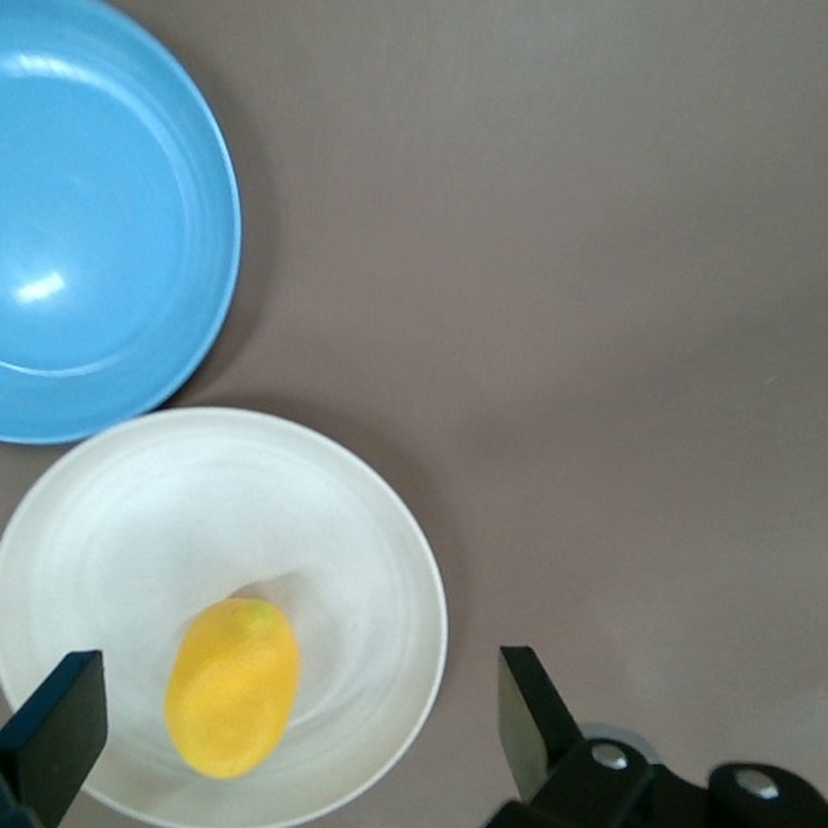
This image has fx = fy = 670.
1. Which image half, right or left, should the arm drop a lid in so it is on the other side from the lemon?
right
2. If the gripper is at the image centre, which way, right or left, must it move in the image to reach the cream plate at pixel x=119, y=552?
left
